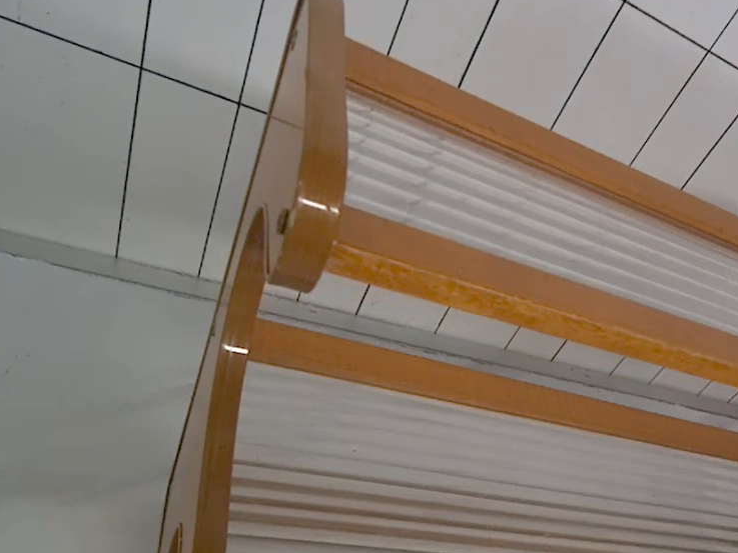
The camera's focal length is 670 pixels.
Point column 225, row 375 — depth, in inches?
10.7
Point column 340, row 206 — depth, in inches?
7.0
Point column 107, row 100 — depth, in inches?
19.0
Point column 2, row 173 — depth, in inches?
19.9
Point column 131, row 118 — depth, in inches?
19.2
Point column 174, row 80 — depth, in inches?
18.7
